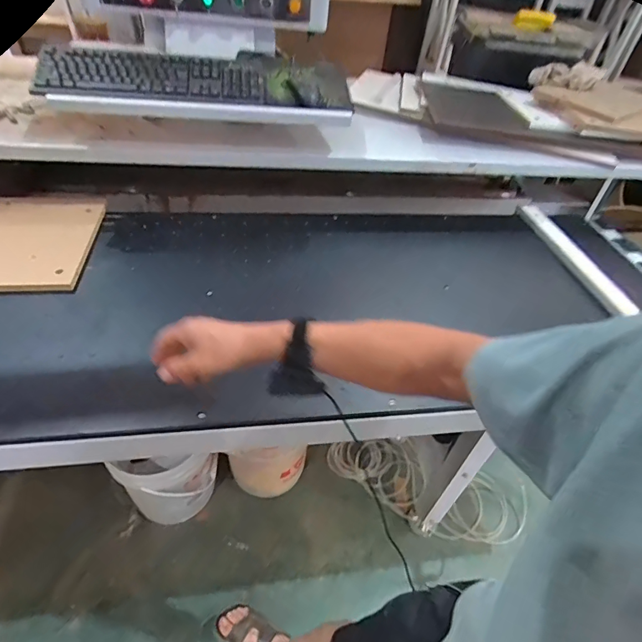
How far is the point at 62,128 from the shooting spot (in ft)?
3.065

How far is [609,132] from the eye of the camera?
3.647ft

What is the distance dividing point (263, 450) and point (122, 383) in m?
0.802

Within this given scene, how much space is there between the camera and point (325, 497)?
1.361 m

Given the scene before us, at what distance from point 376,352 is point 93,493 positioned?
1.226 m

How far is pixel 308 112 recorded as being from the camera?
88.3cm

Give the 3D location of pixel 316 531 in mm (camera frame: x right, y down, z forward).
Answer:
(-15, 655, 1307)

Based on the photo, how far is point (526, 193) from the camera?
4.577 feet

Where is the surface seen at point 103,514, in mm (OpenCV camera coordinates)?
(-668, 593, 1291)

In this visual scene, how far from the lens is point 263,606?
123.9 centimetres

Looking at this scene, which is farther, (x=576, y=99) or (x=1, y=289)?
(x=576, y=99)

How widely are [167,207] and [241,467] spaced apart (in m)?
0.829

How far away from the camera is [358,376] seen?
488mm

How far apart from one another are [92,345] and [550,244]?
3.295 ft

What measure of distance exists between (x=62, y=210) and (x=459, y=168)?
91.6cm

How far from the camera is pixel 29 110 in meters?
0.960

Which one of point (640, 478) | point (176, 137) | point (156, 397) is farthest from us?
point (176, 137)

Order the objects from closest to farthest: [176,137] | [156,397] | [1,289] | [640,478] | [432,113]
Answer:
[640,478]
[156,397]
[1,289]
[176,137]
[432,113]

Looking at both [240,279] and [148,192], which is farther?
[148,192]

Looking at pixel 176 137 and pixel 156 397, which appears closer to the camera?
pixel 156 397

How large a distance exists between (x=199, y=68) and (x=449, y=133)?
0.626 metres

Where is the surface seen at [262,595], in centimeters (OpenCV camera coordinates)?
(-17.3, 81.1, 124.5)

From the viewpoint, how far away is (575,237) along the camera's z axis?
103.8 cm
